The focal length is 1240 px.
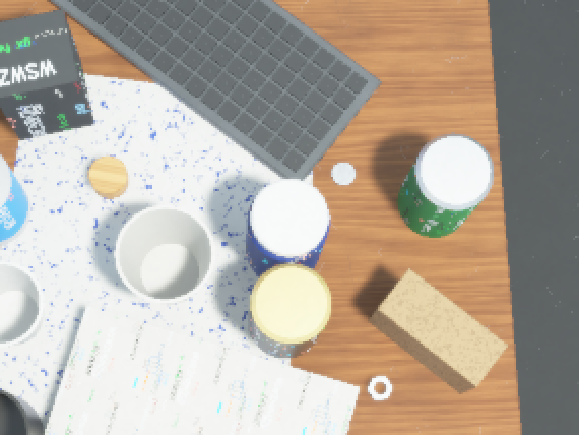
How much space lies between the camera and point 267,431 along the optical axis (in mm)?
1065

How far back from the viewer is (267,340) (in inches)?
40.18

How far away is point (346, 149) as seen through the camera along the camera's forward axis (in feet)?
3.798

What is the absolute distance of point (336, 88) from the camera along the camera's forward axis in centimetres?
115.2

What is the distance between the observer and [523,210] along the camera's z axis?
83.58 inches

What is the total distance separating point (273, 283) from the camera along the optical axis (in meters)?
1.002

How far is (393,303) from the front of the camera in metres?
1.048

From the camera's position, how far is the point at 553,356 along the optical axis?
2070 millimetres

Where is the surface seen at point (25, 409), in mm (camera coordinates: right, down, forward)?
(-218, 159, 1018)

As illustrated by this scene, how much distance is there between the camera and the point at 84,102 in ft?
3.558
